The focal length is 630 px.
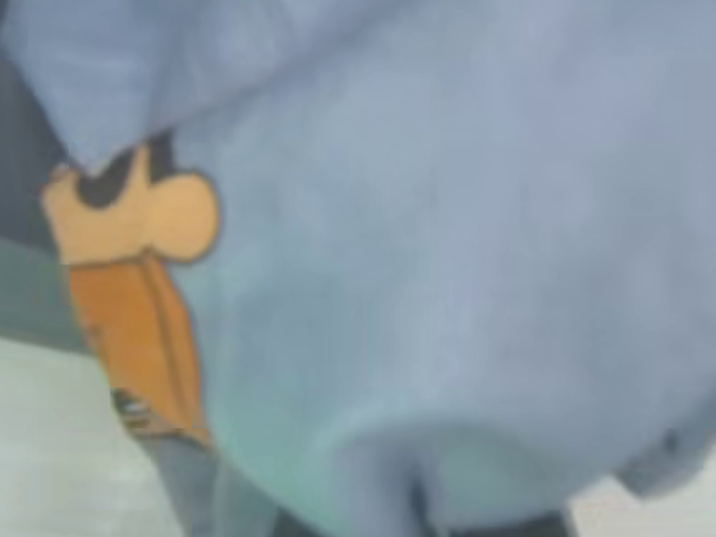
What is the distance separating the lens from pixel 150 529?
0.599 ft

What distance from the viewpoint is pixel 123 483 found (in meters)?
0.176

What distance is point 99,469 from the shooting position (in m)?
0.170

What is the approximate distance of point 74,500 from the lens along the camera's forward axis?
0.174 meters
